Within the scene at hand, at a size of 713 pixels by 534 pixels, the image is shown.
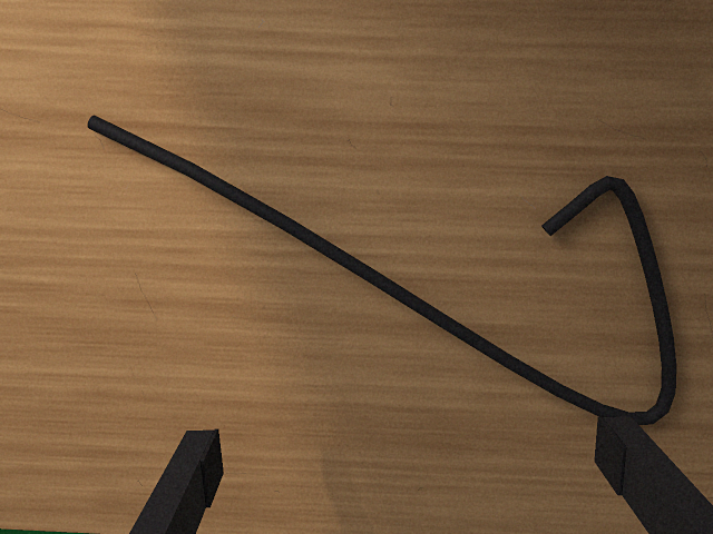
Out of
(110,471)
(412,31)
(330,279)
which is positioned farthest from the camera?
(110,471)

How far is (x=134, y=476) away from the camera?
0.296 m

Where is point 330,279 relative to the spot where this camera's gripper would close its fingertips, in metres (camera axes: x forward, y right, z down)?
(0.111, -0.027, -0.043)

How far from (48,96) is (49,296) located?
3.74 inches

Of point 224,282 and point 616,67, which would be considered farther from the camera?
point 224,282

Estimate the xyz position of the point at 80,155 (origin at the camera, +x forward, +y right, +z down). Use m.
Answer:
(0.253, -0.126, -0.051)

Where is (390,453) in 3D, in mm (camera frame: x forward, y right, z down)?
(286, 18, 97)

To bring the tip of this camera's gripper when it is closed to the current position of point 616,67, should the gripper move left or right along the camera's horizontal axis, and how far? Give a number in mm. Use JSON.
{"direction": "right", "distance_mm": 96}

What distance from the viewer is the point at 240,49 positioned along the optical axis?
23.8 cm

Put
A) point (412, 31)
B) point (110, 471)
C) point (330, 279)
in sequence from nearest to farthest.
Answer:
point (412, 31) < point (330, 279) < point (110, 471)

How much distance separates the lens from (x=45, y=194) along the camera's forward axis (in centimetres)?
25.8

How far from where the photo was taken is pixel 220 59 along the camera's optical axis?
0.240 metres

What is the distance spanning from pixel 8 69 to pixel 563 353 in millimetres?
286

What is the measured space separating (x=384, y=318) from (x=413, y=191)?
0.206ft

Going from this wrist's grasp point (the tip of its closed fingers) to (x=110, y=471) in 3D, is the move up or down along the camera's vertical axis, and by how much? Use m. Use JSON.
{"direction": "down", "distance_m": 0.060}

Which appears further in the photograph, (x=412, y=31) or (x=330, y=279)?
(x=330, y=279)

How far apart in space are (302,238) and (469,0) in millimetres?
123

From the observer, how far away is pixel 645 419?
269 mm

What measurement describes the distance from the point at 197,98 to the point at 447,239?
0.129 m

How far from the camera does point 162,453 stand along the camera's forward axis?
0.957 feet

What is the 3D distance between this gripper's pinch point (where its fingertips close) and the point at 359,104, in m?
0.151

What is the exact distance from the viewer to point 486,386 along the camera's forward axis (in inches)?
10.81

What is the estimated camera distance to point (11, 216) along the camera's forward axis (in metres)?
0.261

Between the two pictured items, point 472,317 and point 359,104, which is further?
point 472,317

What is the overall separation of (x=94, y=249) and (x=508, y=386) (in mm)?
212

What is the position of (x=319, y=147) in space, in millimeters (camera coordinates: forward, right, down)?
(248, -17, -54)

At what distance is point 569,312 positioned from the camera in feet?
0.863
